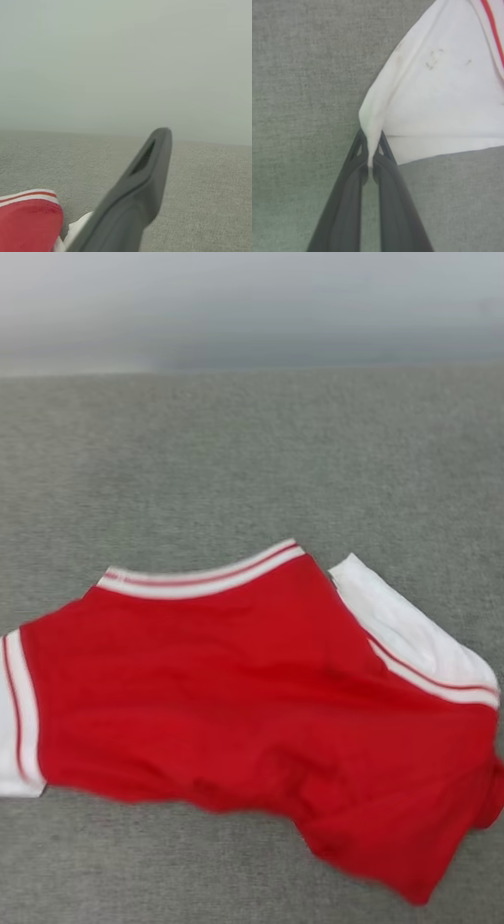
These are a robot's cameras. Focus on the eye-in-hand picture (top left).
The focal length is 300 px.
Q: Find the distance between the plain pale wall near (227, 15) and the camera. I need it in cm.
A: 50 cm
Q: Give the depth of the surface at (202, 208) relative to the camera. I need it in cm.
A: 29 cm
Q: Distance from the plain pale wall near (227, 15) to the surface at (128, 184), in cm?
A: 49 cm
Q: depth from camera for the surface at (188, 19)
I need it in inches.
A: 21 in
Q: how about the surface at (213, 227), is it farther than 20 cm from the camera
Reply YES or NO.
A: YES
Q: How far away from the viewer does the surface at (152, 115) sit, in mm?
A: 652 mm
